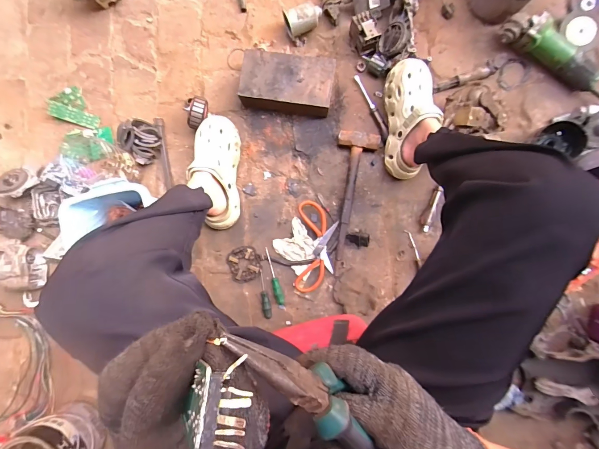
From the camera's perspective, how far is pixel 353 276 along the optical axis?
2.537 feet

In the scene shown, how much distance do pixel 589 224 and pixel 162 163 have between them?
81.1 centimetres

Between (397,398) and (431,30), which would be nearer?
(397,398)

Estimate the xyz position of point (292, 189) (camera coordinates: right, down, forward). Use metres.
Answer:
(-0.019, -0.090, 0.783)

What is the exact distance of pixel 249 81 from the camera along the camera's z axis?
2.383 feet

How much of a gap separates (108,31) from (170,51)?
0.173 meters

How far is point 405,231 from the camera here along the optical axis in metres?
0.765

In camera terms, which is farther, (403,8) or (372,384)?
(403,8)

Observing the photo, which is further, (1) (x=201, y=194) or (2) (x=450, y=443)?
(1) (x=201, y=194)

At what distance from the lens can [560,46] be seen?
0.676 metres

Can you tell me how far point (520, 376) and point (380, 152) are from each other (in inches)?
25.01

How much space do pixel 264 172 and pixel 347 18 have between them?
0.423m

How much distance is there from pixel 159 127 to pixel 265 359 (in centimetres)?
77.6

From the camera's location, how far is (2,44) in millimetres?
805

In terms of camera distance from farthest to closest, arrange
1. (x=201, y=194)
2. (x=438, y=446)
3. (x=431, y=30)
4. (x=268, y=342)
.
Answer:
(x=431, y=30), (x=201, y=194), (x=268, y=342), (x=438, y=446)

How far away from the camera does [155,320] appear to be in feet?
1.165

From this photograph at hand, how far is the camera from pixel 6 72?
808 mm

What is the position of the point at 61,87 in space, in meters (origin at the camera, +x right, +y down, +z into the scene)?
(-0.616, -0.355, 0.792)

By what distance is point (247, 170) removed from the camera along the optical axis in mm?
785

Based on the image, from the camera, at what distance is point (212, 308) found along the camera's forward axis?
0.438 m

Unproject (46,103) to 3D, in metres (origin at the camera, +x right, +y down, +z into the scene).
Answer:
(-0.659, -0.315, 0.796)

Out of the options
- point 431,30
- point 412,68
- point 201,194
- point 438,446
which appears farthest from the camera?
point 431,30

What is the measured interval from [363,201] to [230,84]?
45.2 cm
